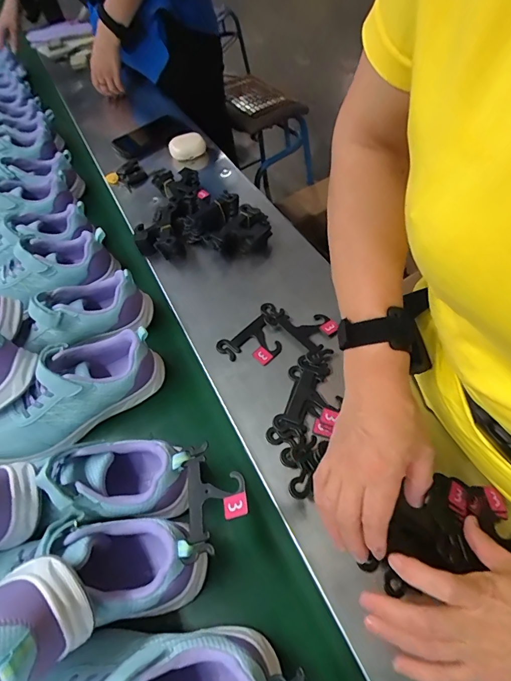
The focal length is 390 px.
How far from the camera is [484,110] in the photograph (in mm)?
161

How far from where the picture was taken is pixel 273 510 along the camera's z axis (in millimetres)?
437

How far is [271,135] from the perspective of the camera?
1.597m

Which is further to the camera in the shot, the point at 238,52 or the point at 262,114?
the point at 238,52

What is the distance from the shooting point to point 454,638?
269 mm

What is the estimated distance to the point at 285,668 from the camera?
0.344 m

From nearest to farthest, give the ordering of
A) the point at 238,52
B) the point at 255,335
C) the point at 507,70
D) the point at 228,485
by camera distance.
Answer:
the point at 507,70 < the point at 228,485 < the point at 255,335 < the point at 238,52

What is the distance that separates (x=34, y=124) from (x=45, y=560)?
40.10 inches

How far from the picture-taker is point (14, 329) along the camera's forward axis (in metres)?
0.516

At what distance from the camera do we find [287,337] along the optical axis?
0.520 metres

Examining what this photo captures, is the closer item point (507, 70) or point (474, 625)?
point (507, 70)

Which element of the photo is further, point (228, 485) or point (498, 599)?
point (228, 485)

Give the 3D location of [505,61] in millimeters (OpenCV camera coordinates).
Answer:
(97, -108, 151)

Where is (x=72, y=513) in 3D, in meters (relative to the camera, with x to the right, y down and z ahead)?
(-0.172, 0.163, 0.368)

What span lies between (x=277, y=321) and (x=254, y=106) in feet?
3.554

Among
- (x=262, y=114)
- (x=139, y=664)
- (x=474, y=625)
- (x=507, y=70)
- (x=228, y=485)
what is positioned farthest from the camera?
(x=262, y=114)

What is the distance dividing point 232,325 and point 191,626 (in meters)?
0.340

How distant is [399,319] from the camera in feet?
1.042

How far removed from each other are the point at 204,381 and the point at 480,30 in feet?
1.517

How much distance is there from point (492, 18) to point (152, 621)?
491mm

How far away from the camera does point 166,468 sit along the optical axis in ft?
1.248

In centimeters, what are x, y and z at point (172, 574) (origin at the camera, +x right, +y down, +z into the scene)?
(-7.2, 20.4, 34.0)

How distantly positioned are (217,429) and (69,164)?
24.88 inches
